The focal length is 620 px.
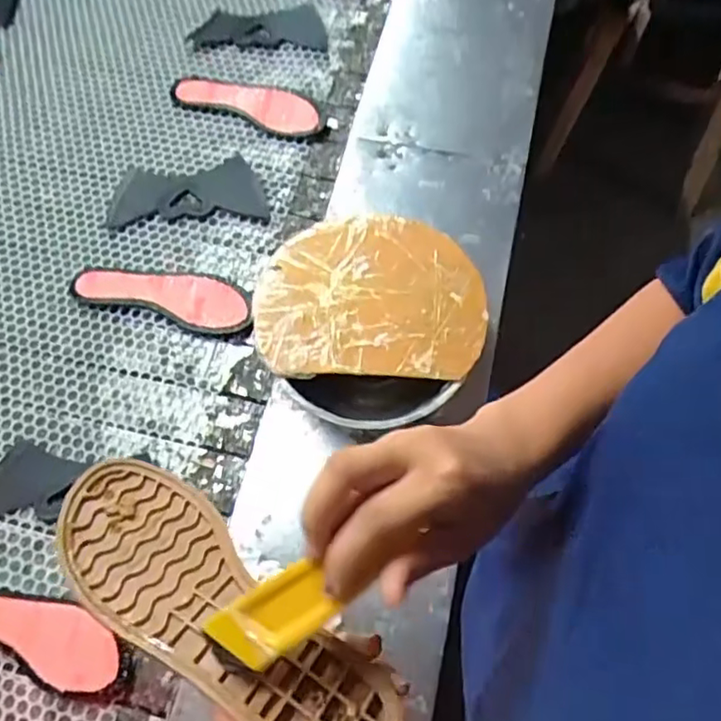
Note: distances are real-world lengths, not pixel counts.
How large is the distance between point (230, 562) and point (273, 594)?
0.064 metres

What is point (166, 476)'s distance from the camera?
16.27 inches

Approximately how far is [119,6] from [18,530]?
78.2 cm

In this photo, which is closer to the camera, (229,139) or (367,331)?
(367,331)

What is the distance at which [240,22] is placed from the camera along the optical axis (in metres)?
1.005

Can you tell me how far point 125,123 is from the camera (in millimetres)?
907

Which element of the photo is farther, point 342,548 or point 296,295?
point 296,295

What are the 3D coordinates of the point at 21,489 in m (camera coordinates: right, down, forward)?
(-0.379, 0.144, 0.698)

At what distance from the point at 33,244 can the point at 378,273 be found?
483mm

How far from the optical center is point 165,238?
825 mm

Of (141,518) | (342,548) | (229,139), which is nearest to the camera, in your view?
(342,548)

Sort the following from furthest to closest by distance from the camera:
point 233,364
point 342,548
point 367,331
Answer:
point 233,364
point 367,331
point 342,548

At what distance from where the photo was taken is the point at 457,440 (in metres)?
0.309

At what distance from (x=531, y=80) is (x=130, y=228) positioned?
598 millimetres

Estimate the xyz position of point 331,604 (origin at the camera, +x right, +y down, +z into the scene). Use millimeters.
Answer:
(-13, 115, 294)

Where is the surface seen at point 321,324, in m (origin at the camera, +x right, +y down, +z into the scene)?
(-0.041, -0.038, 0.656)

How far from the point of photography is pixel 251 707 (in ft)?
0.994

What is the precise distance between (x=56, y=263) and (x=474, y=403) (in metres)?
0.572

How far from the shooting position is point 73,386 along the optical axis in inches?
29.42

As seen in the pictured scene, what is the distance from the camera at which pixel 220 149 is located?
890 mm

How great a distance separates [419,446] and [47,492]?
557mm

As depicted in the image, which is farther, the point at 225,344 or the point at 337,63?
the point at 337,63

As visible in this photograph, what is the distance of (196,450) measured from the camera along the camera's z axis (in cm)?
70.8
